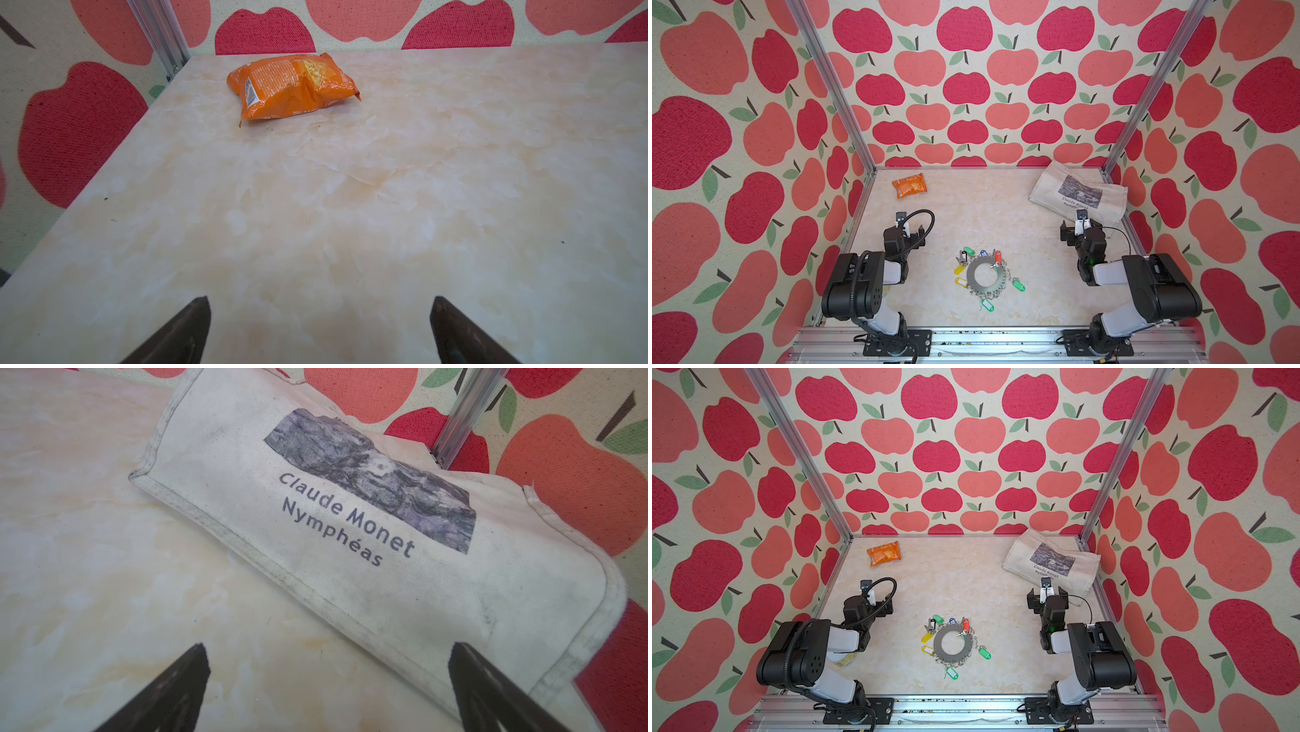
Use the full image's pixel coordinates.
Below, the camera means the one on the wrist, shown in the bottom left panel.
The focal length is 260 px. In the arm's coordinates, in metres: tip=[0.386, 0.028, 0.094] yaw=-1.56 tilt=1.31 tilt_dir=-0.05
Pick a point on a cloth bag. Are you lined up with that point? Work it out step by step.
Cloth bag: pixel (354, 532)
Going straight down, the gripper lands at: (292, 715)
Offset right in the picture ~ 0.026 m
Offset up in the picture ~ 0.087 m
Picture right, in the arm's axes = (cos(yaw), sin(yaw)) = (cos(-1.56), sin(-1.56)) = (0.011, -1.000)
Picture up, in the arm's axes = (-sin(yaw), cos(yaw)) = (1.000, 0.011)
Move = offset right * picture right + offset up * picture up = 0.026 * (0.011, -1.000) + 0.087 * (1.000, 0.011) = (0.087, -0.025) m
New position = tip + move = (0.386, 0.028) + (0.087, -0.025) = (0.473, 0.003) m
Distance to move = sqrt(0.087**2 + (-0.025)**2) = 0.091 m
Lined up (within 0.02 m)? 0.091 >= 0.02, so no
